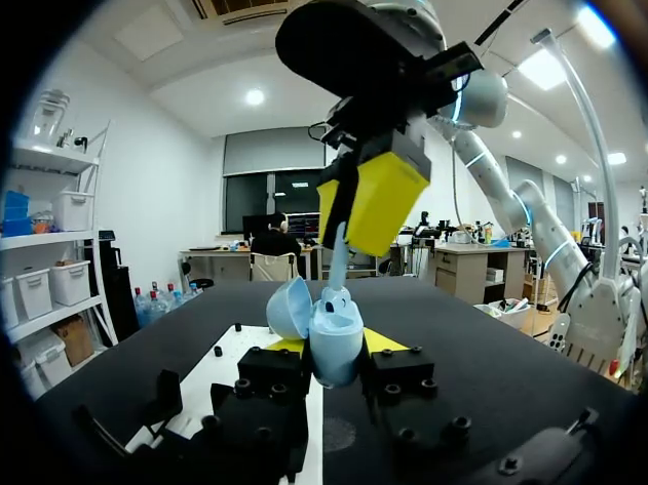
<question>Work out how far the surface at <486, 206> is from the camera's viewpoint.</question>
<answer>8.6 feet</answer>
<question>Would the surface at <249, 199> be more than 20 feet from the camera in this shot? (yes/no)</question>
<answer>no</answer>
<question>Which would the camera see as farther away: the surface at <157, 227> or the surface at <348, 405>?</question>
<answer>the surface at <157, 227></answer>
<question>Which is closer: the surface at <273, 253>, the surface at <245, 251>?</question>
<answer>the surface at <273, 253></answer>
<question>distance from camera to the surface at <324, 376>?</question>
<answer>0.3 feet</answer>
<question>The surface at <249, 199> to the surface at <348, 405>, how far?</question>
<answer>10.6 feet</answer>
